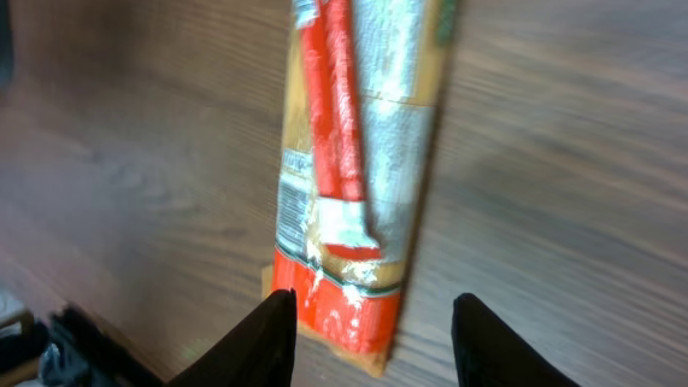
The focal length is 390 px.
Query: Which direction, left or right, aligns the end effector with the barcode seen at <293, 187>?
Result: left
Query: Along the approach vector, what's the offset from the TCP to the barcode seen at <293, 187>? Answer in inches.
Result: 4.7 in
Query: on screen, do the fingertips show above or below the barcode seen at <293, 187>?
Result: below
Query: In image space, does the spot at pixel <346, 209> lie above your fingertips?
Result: yes
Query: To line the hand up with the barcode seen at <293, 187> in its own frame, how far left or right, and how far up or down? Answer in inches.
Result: left by 1.9 in, down by 1.1 in
